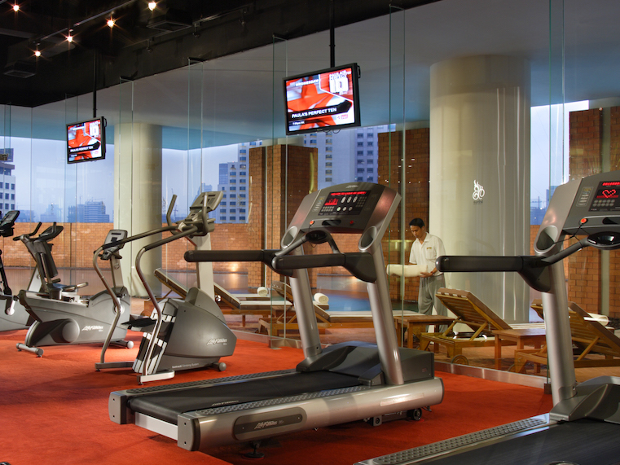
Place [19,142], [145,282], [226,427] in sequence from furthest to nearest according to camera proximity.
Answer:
[19,142], [145,282], [226,427]

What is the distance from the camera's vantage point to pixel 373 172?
749 cm

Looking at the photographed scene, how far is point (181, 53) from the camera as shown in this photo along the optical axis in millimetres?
8723

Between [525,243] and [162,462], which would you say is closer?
[162,462]

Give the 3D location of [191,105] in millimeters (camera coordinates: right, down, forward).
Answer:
(-1469, -1570, 8937)

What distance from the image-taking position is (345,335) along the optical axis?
8.34m

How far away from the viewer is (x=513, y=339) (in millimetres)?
5911

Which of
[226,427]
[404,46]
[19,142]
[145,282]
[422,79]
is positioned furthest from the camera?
[19,142]

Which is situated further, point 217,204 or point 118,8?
point 118,8

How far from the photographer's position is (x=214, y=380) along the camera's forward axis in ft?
14.6

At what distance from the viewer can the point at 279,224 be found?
8.11 meters

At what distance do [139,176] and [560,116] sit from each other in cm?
715

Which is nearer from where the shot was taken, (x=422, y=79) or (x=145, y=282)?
(x=145, y=282)

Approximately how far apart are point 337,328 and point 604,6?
14.5ft

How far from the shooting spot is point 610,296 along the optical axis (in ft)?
19.2

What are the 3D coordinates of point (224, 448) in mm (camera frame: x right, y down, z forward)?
(-457, 1147, 3891)

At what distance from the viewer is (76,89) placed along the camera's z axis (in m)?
10.4

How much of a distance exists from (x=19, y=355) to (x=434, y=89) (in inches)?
197

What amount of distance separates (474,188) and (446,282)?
989 millimetres

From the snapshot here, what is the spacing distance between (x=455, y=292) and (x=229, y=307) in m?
2.89

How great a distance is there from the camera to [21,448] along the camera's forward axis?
3686mm

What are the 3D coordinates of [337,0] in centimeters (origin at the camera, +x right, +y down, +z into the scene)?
(26, -219, 695)

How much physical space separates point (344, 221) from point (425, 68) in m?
4.59
